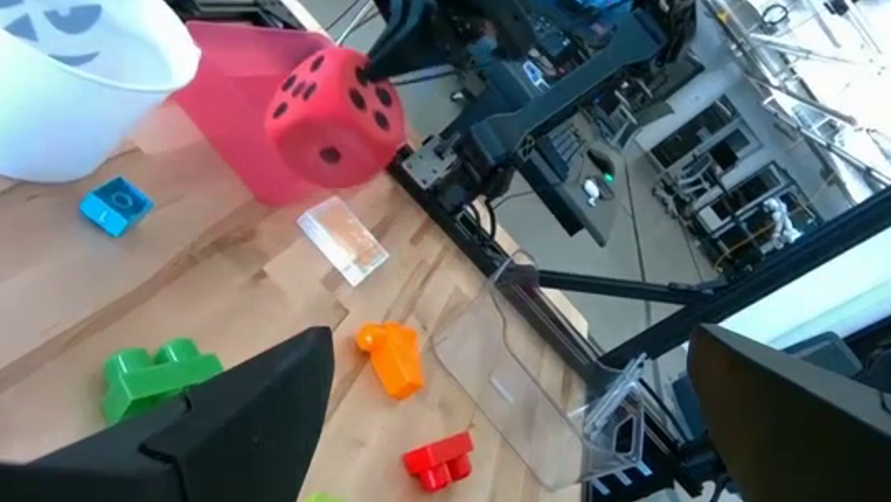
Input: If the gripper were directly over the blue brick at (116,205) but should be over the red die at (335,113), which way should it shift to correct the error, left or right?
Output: right
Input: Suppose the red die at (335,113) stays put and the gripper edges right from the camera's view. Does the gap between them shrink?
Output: no
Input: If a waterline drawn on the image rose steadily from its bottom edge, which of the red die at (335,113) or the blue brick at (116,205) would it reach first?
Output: the blue brick
